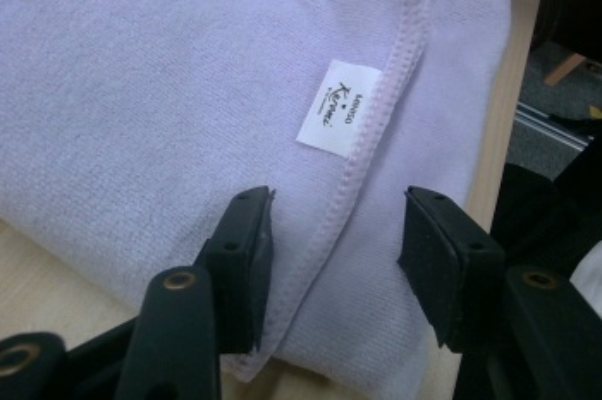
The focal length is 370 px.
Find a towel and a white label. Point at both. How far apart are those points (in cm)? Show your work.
Towel: at (152, 98), depth ≈ 12.5 cm
White label: at (337, 105), depth ≈ 13.8 cm
Offset in the image plane ≈ 6.3 cm
Depth offset = 13.8 - 12.5 = 1.3 cm
Total distance = √(offset in the image plane² + depth offset²) = √(6.3² + 1.3²) = 6.4 cm
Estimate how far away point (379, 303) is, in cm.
10.1
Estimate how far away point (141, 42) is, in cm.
13.7
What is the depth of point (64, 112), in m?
0.11
